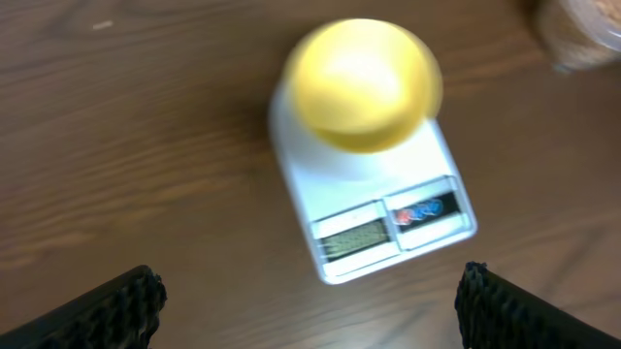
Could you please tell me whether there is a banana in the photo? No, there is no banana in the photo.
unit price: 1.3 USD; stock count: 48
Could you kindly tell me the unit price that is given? The unit price is 1.3 USD.
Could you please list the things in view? Digital scale, yellow bowl, container, wooden table, gripper fingers
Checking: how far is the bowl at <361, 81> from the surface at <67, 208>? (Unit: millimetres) 319
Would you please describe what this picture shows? A yellow bowl rests on a white digital kitchen scale on a dark wooden surface, with black gripper fingers at the lower corners and part of a container at the upper right.
